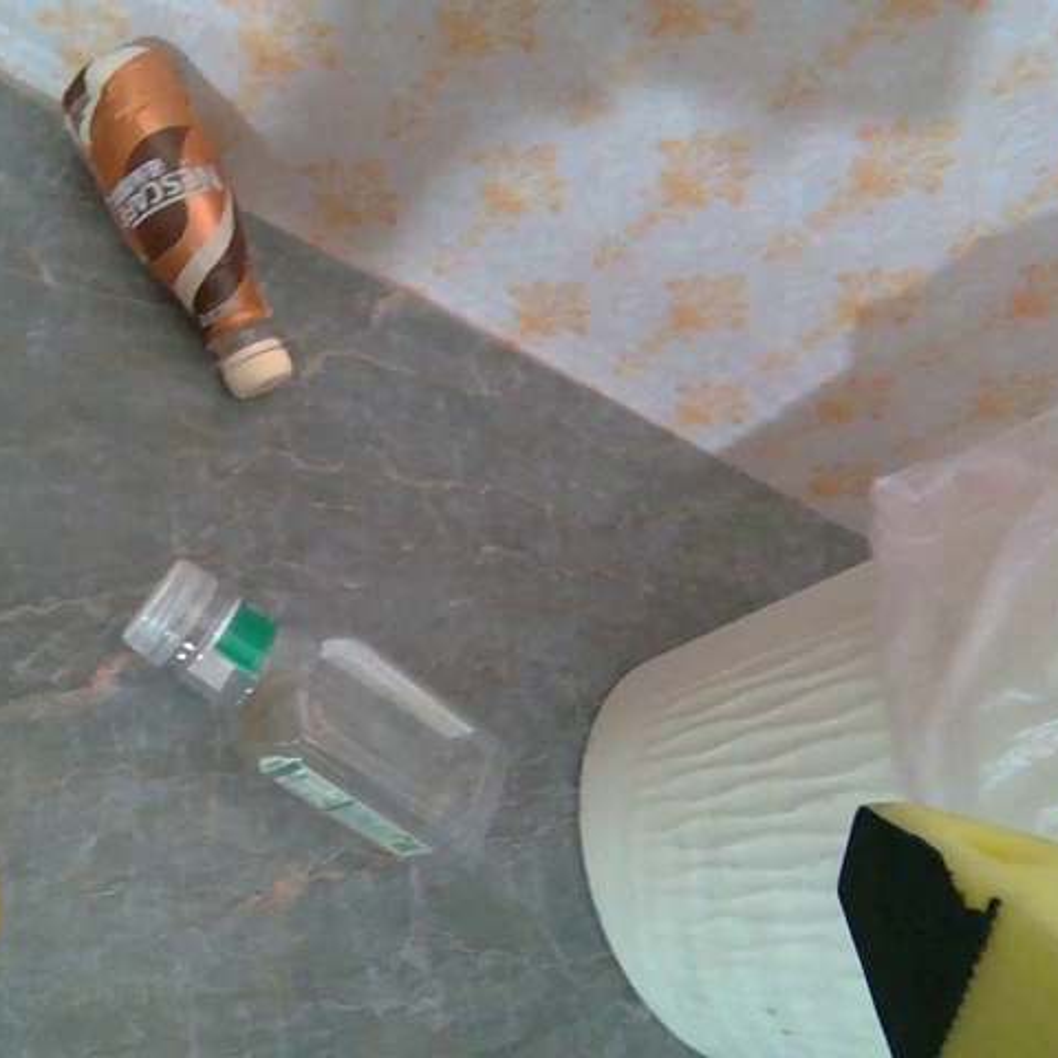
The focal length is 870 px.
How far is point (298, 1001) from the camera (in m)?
0.338
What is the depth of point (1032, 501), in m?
0.278
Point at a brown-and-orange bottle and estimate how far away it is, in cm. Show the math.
Pixel: (170, 203)
Edges: (101, 55), (262, 391)
Apparent span = sqrt((262 - 101)^2 + (391 - 55)^2) = 373 px
True span: about 16.7 cm
Distance from the camera = focal length * true span / apparent span = 870 * 16.7 / 373 = 39.0 cm
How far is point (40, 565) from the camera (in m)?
0.349
